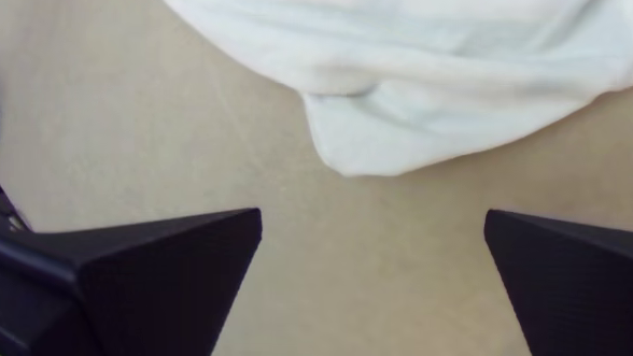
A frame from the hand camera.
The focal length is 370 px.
For this image, is the point at column 90, row 202 less than 0.4 metres away from the camera?
Options: Yes | No
Yes
The point at column 279, row 103 is how far from the camera?
Options: 0.783 metres | 0.191 metres | 0.387 metres
0.191 metres
Pick the nearer of the point at column 565, row 292 and the point at column 282, row 116.
Options: the point at column 282, row 116 | the point at column 565, row 292
the point at column 565, row 292
Between the point at column 282, row 116 and the point at column 304, row 257, what's the distance?
Options: 0.016 metres | 0.078 metres | 0.036 metres | 0.171 metres
0.078 metres
In this picture, how far from the camera is the point at column 217, row 107?
Options: 0.030 metres | 0.205 metres | 0.108 metres | 0.057 metres
0.205 metres
Please verify whether the lens is less than 0.11 metres from the point at column 304, row 257.
Options: Yes | No
No
What's the distance to the point at column 445, row 344 from the camera position?
Options: 0.086 metres | 0.413 metres | 0.188 metres
0.188 metres
